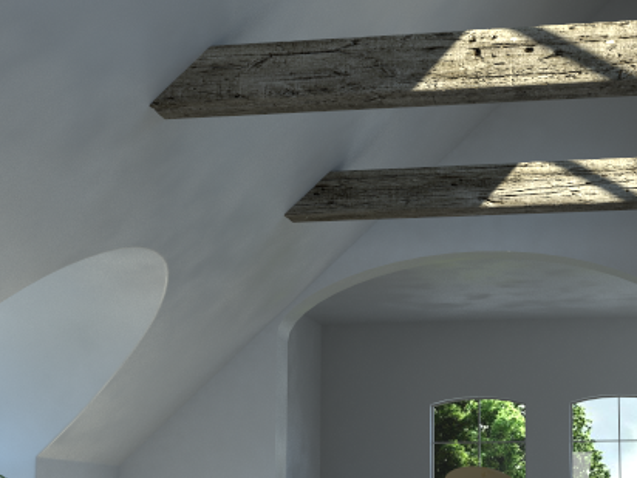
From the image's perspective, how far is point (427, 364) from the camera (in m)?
13.6

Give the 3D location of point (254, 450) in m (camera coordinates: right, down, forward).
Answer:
(-0.40, 1.32, 8.56)

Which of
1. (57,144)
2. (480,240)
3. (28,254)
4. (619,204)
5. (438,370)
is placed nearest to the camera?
(57,144)

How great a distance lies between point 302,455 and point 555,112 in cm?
560

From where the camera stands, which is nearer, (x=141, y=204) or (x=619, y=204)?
(x=141, y=204)

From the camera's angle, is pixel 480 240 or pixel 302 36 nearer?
pixel 302 36

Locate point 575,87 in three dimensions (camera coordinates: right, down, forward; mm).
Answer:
(984, -578, 5244)

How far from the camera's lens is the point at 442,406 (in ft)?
44.7

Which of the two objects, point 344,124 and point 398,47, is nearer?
point 398,47

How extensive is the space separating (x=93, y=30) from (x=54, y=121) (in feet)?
1.44

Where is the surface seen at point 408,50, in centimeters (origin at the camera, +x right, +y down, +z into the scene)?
(35, -73, 538)

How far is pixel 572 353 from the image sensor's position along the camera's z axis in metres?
13.3

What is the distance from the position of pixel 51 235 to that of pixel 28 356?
6.28ft

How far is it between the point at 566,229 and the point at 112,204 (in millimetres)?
3343

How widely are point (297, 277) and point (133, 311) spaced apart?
140cm

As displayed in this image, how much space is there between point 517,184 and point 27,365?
2.84m

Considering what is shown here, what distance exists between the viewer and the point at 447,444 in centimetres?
1352

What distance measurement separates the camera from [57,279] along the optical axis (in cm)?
716

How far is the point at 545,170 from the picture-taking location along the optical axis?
7.18 m

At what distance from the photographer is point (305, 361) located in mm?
13306

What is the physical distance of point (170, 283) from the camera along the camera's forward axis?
23.4 feet

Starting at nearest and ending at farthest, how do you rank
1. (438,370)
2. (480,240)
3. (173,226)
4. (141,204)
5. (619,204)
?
(141,204) → (173,226) → (619,204) → (480,240) → (438,370)

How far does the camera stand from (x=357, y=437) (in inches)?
538
